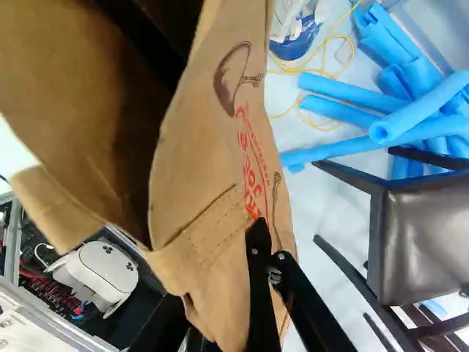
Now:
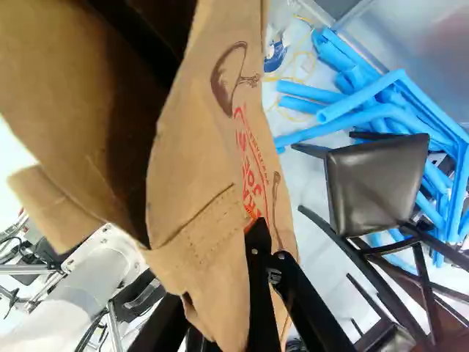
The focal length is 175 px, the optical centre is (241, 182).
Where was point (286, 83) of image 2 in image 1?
[313, 77]
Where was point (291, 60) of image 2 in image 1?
[320, 46]
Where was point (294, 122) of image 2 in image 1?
[319, 131]
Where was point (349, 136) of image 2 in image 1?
[387, 153]
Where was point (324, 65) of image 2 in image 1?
[365, 55]
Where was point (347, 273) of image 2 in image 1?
[364, 313]
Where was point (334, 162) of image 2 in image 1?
[394, 204]
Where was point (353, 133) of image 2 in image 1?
[393, 148]
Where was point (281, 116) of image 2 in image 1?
[302, 122]
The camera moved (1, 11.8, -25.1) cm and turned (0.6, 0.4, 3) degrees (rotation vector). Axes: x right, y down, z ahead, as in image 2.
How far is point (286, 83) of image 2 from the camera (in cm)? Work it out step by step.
Same point in image 1: (313, 77)
Lens distortion: small
With the camera's turn undone = (313, 77) rotated by (-0.6, -0.4, -3) degrees = (306, 76)
Parallax in x = 306 − 286 = 20 px
Pixels from centre = 306 − 241 = 65 px
Depth = (focal length × move right − pixels from centre × move ahead) / parallax = (175 × 1 − 65 × (-25.1)) / 20 = (175 − (-1631.5)) / 20 = 1806.5 / 20 = 90.3 cm
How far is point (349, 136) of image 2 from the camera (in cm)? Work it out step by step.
Same point in image 1: (387, 153)
Lens distortion: small
With the camera's turn undone = (387, 153) rotated by (-0.6, -0.4, -3) degrees = (383, 148)
Parallax in x = 383 − 349 = 34 px
Pixels from centre = 383 − 241 = 142 px
Depth = (focal length × move right − pixels from centre × move ahead) / parallax = (175 × 1 − 142 × (-25.1)) / 34 = (175 − (-3564.2)) / 34 = 3739.2 / 34 = 110.0 cm
